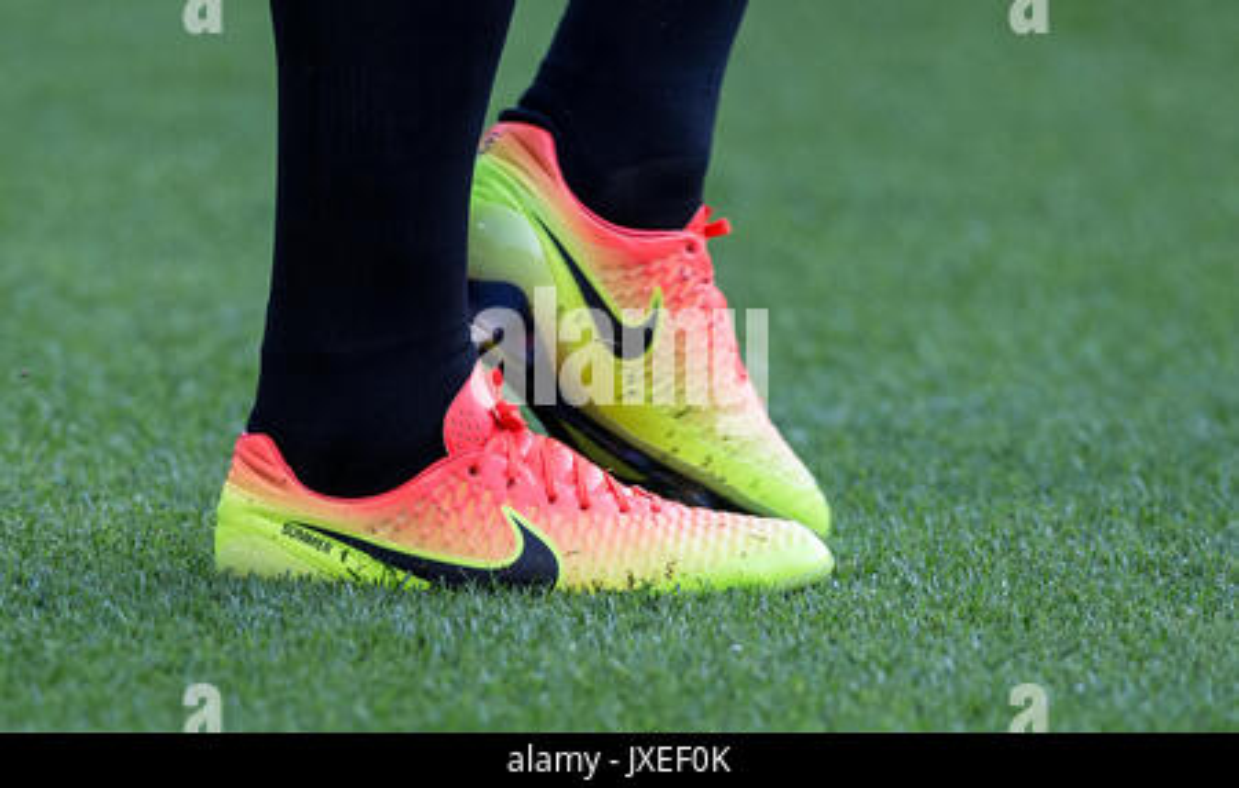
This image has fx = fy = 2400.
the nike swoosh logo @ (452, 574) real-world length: 12 cm.
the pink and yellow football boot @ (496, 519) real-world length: 29 cm.
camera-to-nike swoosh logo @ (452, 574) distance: 113 cm.
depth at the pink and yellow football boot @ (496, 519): 114 cm.
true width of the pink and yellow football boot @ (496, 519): 10 cm.
